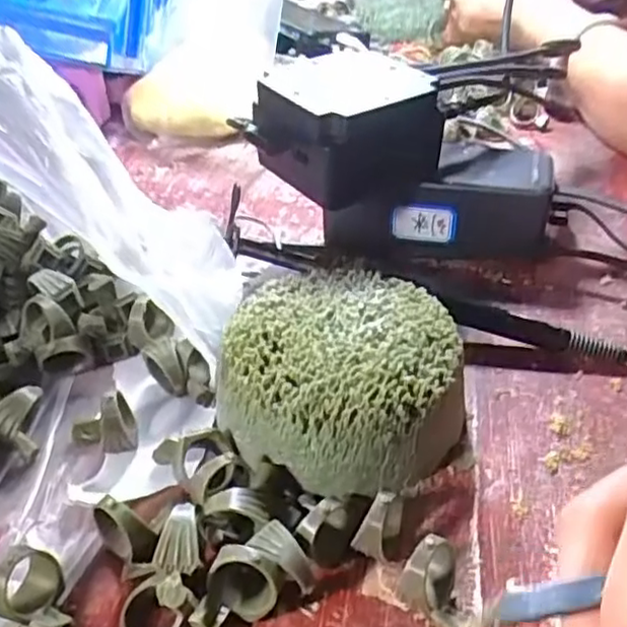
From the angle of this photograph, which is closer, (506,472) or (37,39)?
(506,472)

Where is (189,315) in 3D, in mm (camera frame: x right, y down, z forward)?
(-54, 1, 300)

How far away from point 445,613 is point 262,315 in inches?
5.58

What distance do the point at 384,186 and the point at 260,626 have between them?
0.784 ft

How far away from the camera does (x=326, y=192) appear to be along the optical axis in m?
0.36

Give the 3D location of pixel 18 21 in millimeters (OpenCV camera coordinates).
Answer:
(-204, -201, 506)

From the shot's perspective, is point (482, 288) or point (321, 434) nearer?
point (321, 434)

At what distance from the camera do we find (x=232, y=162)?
0.52 meters

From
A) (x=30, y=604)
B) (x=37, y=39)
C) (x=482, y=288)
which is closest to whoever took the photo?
(x=30, y=604)

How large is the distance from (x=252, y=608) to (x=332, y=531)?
0.138ft

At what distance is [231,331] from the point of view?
0.29m

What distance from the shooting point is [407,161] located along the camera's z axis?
37.2 centimetres

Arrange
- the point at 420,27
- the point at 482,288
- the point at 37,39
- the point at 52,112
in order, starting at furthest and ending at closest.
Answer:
1. the point at 420,27
2. the point at 37,39
3. the point at 482,288
4. the point at 52,112

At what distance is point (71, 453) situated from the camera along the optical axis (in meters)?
0.30

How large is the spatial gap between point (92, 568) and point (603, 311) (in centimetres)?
28.4

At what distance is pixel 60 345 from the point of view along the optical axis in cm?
32.2

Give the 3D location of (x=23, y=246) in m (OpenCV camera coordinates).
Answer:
(-0.141, -0.032, 0.343)

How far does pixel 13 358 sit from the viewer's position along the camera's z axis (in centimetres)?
32.7

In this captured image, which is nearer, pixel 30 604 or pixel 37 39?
pixel 30 604

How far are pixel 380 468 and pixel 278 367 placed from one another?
5.7cm

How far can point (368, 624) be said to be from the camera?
231 mm

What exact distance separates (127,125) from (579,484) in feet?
1.46

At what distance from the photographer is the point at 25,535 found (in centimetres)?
26.6
